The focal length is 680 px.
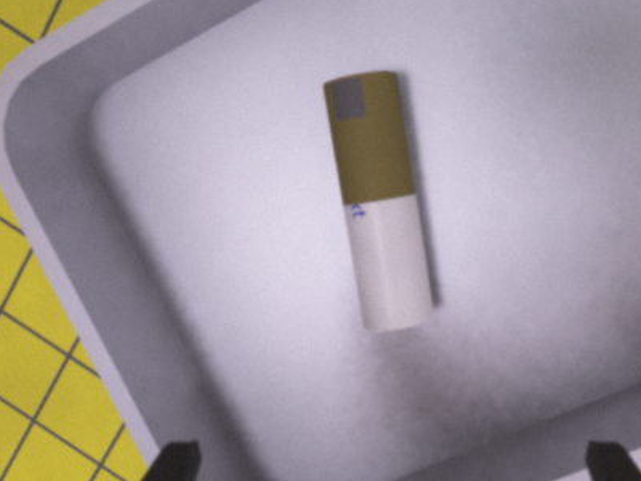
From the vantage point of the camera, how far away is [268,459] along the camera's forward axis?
221mm

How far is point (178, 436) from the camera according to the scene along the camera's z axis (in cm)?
19.7

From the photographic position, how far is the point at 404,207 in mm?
184

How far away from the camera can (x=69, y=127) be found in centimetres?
21.2

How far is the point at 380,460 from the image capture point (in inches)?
8.38

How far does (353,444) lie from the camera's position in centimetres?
21.4

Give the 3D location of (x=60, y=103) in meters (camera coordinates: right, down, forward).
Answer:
(-0.074, -0.039, 0.202)

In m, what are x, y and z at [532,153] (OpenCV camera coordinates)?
(0.061, -0.025, 0.191)

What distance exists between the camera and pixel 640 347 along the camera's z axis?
0.19m

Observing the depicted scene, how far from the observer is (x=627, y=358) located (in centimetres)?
19.2
